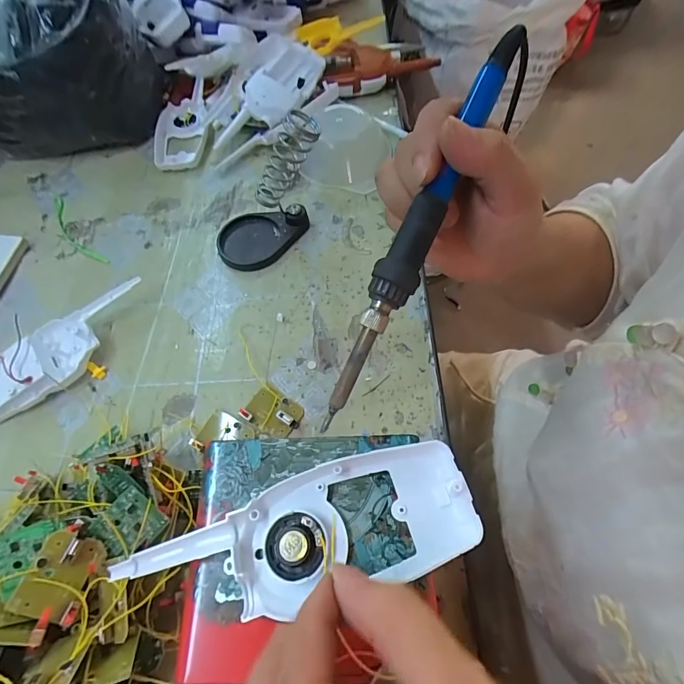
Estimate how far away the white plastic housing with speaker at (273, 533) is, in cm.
19.0
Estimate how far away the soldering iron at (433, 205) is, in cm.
19.0
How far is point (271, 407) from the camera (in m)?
0.319
